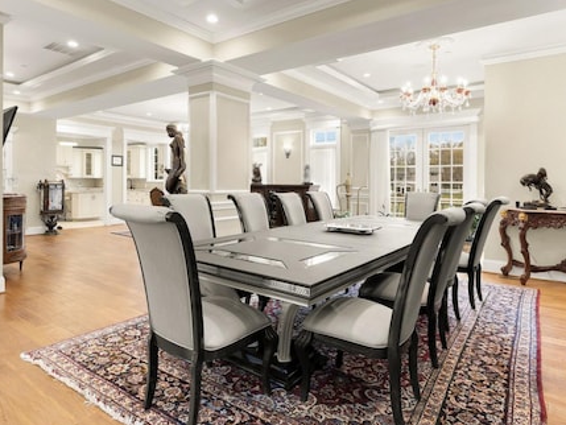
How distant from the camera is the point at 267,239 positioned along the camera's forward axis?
2598mm

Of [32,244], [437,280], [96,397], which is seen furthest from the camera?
[32,244]

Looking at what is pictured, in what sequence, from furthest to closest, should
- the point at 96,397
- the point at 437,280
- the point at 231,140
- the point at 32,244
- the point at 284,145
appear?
the point at 284,145
the point at 32,244
the point at 231,140
the point at 437,280
the point at 96,397

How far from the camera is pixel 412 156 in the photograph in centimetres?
805

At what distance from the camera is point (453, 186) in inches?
301

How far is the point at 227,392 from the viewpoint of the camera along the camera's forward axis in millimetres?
1992

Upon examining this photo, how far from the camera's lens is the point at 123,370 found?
2.19 metres

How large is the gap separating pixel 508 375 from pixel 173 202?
2.35 metres

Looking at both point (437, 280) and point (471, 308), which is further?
point (471, 308)

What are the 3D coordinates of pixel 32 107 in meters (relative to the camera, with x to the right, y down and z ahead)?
(-5.06, -2.12, 7.01)

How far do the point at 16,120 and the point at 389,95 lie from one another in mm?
7569

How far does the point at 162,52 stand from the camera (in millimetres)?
3921

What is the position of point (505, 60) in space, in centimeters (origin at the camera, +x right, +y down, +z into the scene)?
(284, -196, 478)

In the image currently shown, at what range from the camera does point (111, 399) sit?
6.23ft

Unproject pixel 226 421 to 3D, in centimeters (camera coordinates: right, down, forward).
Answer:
(-27, 98, 175)

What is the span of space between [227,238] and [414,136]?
6569 mm

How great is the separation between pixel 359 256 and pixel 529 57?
167 inches

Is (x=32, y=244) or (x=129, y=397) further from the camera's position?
(x=32, y=244)

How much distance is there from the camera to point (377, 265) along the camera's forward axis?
2.09m

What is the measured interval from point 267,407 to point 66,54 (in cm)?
569

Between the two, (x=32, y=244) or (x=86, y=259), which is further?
(x=32, y=244)

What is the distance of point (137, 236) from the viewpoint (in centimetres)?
162

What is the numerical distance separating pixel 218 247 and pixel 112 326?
1312 mm
